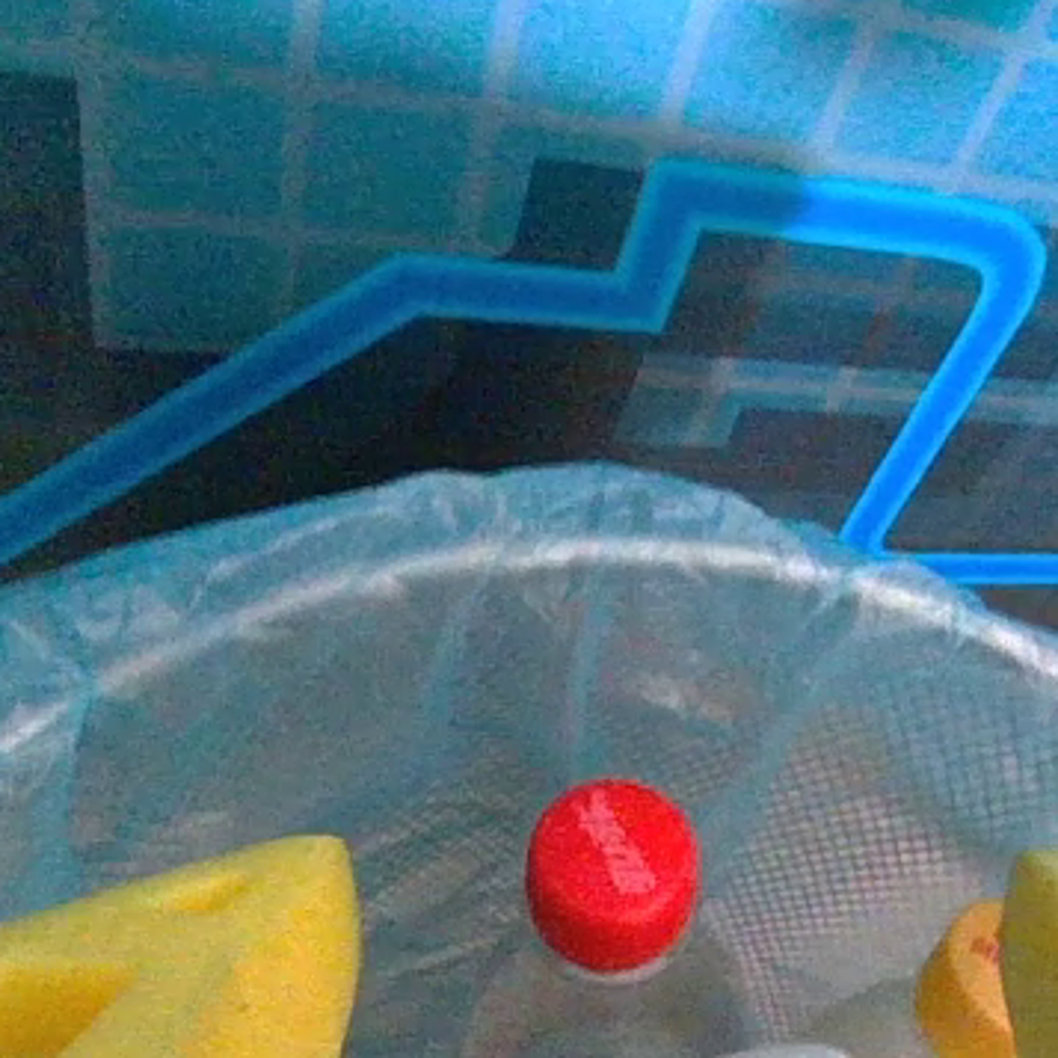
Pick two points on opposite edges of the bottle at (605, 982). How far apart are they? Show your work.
True size ≈ 4.9 cm
Opposite edges: (478, 1004), (723, 963)
Apparent size = √((723 - 478)² + (1004 - 963)²) = 248 px
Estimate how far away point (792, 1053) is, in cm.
18.8
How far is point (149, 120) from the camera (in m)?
0.221
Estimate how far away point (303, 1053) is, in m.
0.082
